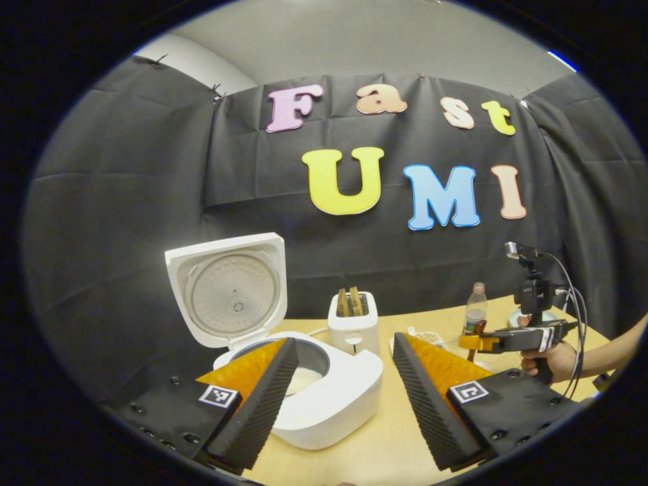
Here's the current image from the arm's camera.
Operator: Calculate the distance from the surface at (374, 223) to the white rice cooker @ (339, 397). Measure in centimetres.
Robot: ~75.9 cm
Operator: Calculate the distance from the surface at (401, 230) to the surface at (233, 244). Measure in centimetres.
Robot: ~70.3 cm
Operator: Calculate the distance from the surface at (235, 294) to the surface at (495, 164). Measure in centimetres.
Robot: ~124.2 cm
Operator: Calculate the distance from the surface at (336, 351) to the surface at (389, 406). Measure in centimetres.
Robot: ~22.1 cm
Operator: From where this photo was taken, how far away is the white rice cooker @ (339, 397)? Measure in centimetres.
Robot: ~22.6 cm
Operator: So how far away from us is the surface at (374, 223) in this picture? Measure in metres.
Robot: ~0.878 m
